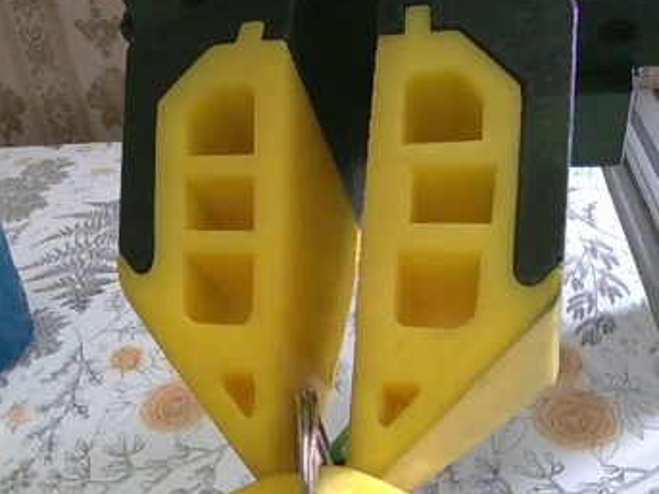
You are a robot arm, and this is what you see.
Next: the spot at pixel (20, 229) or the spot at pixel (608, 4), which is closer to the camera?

spot at pixel (608, 4)

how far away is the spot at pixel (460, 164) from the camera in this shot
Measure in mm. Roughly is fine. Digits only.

96

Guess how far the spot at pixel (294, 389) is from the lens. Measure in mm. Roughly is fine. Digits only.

103

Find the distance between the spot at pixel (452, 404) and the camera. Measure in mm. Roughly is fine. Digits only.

94

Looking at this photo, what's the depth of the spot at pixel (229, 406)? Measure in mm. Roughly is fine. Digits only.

100

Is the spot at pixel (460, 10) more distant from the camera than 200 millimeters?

No.

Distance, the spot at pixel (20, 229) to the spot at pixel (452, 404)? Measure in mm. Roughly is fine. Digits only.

558

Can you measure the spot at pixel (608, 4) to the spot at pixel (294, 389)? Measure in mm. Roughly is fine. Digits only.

79

